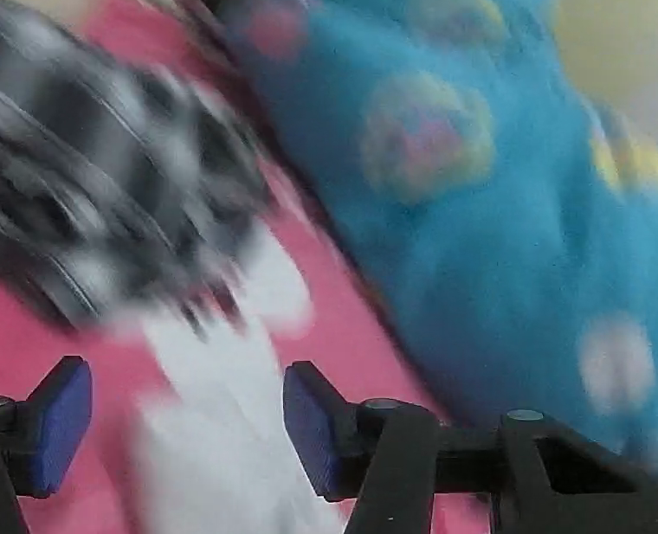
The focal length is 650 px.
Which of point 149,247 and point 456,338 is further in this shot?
point 456,338

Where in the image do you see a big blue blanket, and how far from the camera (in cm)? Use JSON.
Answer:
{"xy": [515, 173], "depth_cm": 50.9}

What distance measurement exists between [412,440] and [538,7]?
0.721 meters

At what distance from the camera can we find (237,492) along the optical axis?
0.212m

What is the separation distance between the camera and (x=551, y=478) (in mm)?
89

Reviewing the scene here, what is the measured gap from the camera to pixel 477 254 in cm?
48.0

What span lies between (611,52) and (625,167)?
5.110 ft

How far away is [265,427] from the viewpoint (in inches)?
12.03

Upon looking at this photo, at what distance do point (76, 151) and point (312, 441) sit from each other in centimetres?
20.0

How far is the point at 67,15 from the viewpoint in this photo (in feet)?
1.263

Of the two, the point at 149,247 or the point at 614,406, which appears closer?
the point at 149,247

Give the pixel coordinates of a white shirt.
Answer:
[229,433]

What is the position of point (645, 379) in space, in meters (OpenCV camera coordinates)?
(0.229, 0.081, 0.419)

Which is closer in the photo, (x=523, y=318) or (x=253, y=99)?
(x=523, y=318)

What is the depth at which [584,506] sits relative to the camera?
7.4cm

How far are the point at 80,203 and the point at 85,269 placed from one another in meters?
0.030

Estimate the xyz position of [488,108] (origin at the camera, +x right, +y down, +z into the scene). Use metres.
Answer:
(0.138, -0.129, 0.525)

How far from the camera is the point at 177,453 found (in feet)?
0.692

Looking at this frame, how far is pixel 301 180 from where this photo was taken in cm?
56.4
